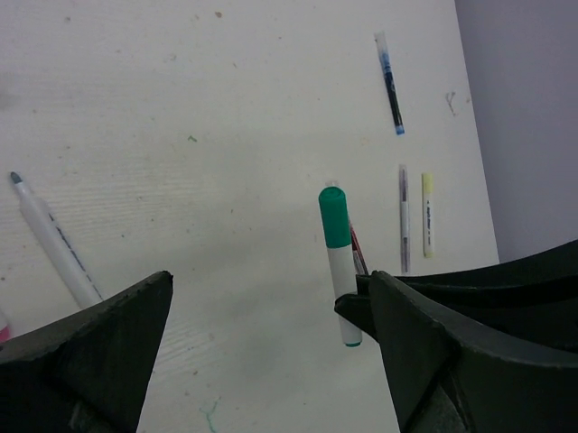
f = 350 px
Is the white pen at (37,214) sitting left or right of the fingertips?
left
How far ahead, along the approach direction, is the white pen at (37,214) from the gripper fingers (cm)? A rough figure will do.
7
